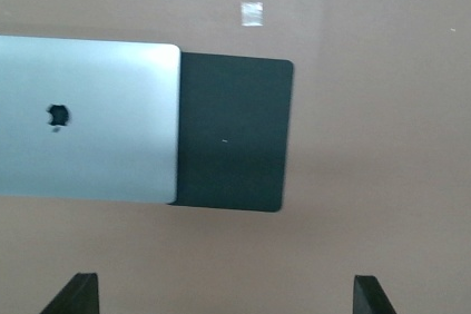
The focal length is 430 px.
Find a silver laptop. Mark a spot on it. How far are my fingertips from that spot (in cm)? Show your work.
Where the fingertips would meet: pixel (226, 284), depth ≈ 16.4 cm
Silver laptop: pixel (51, 117), depth ≈ 56.1 cm
Ahead = object depth − fingertip depth = 56.1 − 16.4 = 39.7 cm
Right of the fingertips ≈ -25.4 cm
Down from the fingertips ≈ -6.8 cm
Distance = √(ahead² + right² + down²) = √(39.7² + (-25.4)² + (-6.8)²) = 47.6 cm
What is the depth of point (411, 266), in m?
0.606
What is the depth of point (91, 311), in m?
0.146
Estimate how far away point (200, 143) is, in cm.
57.6
